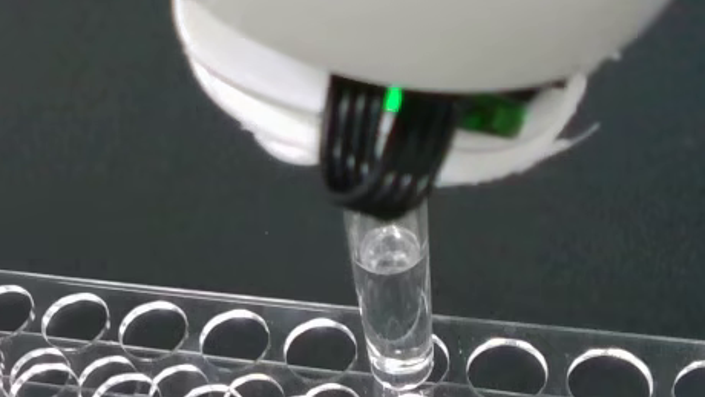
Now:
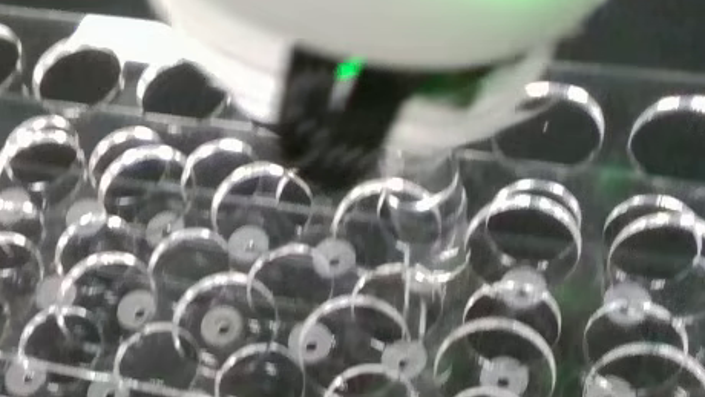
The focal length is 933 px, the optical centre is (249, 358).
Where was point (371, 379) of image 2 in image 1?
out of view
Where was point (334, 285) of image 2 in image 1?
out of view
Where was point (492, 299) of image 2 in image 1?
out of view
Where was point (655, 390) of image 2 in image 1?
out of view
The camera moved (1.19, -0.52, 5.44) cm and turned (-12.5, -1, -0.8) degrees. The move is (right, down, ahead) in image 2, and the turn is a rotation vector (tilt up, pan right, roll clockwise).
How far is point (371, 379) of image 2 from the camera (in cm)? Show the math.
Same point in image 1: out of view, so can't triangulate
Depth by eye ≈ 22.2 cm
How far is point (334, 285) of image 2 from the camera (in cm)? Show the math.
Same point in image 1: out of view, so can't triangulate
Depth by eye ≈ 23.1 cm
